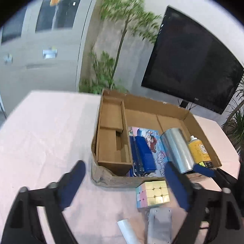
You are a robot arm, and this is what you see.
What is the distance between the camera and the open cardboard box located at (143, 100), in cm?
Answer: About 50.1 centimetres.
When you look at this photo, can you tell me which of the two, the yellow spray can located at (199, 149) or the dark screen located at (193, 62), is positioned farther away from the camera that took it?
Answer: The dark screen.
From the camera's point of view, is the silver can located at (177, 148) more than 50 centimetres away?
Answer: No.
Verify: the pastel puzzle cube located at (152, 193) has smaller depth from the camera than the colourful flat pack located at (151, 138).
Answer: Yes.
